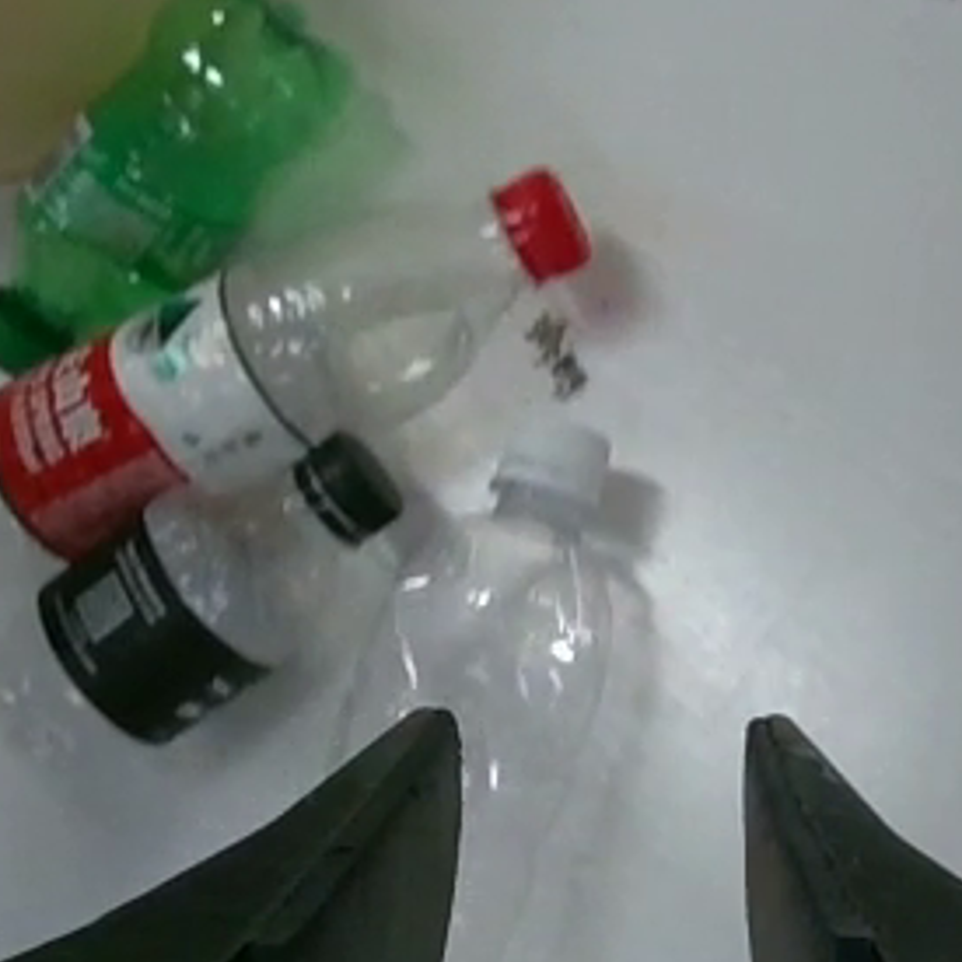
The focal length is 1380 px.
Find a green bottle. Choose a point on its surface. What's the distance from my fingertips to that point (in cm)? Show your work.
Where the fingertips would meet: pixel (596, 744), depth ≈ 14.9 cm
Green bottle: pixel (141, 208), depth ≈ 43.8 cm
Forward = object depth − fingertip depth = 43.8 − 14.9 = 28.9 cm
Right of the fingertips ≈ -15.7 cm
Down from the fingertips ≈ -13.4 cm
Distance = √(forward² + right² + down²) = √(28.9² + (-15.7)² + (-13.4)²) = 35.5 cm
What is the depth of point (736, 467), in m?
0.411
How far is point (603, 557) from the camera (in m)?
0.416
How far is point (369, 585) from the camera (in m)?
0.436
